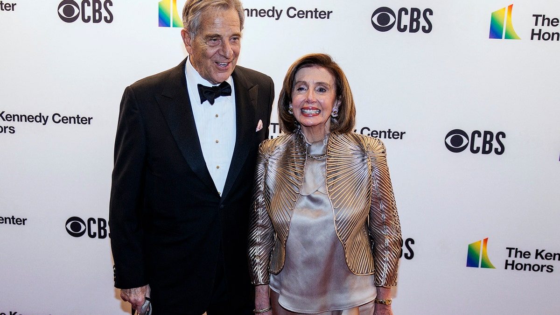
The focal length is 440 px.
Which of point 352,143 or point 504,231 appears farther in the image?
point 504,231

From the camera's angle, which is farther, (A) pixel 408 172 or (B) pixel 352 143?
(A) pixel 408 172

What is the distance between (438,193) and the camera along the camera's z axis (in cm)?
304

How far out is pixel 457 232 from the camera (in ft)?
10.1

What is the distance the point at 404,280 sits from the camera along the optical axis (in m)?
3.19

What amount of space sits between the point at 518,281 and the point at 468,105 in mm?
1317

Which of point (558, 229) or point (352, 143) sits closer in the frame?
point (352, 143)

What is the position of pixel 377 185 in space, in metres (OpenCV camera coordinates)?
(0.41, 0.12, 1.84)

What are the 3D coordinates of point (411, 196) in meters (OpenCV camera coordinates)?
(0.91, 0.27, 3.05)

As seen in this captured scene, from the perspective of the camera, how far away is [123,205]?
1.93m

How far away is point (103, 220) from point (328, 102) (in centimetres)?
212

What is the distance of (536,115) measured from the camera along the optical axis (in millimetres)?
2898

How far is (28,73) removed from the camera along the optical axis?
9.91 ft

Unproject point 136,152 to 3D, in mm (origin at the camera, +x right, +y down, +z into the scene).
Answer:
(-610, -20, 1875)

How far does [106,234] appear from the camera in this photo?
3213 millimetres

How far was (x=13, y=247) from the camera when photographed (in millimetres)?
3262

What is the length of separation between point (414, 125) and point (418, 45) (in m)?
0.52

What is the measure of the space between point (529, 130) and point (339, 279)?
1.89 m

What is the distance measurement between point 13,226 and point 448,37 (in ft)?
10.9

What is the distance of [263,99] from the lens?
86.3 inches

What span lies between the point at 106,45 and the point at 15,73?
2.22 feet
